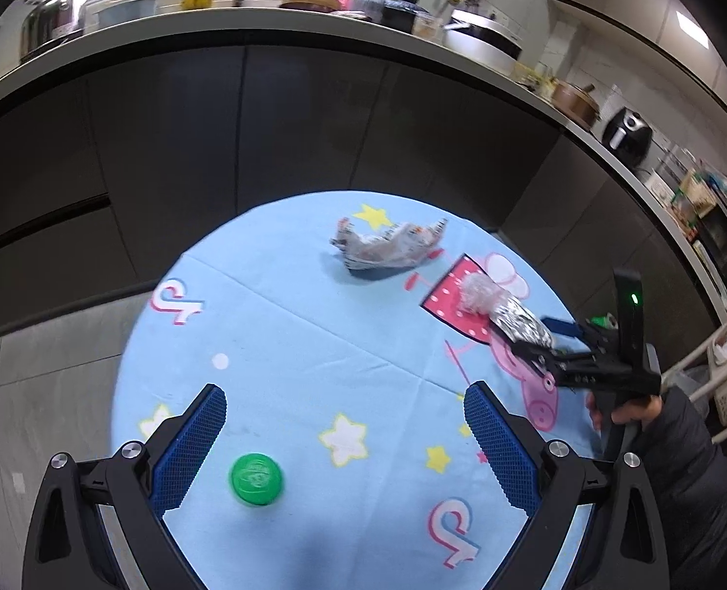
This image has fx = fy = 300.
How far back from the lens is the spot at 251,158?
a: 1.34 m
b: 0.64 m
c: 2.81 m
b

I'd like the distance from the camera to the spot at 147,383.
a: 0.18 m
b: 0.26 m
a

how far between the spot at 95,360 and the spot at 147,383
a: 0.41 m
b: 1.48 m
c: 0.78 m
d: 0.21 m
c

Distance of the spot at 569,329 from the lens?
a: 0.18 m
b: 0.30 m
b

Looking at this photo, would you say the spot at 95,360 is nearer to the camera than the spot at 466,128?
a: No
b: Yes
b

I need to know: is the spot at 134,383 over 0.41 m from the camera?
a: Yes
b: No
b

The spot at 165,148 closer than 0.2 m to the lens?
a: Yes
b: No
b

How much is the distance from the spot at 569,329 to the spot at 165,148?
a: 0.15 m
b: 0.27 m
c: 0.46 m
d: 0.80 m
d

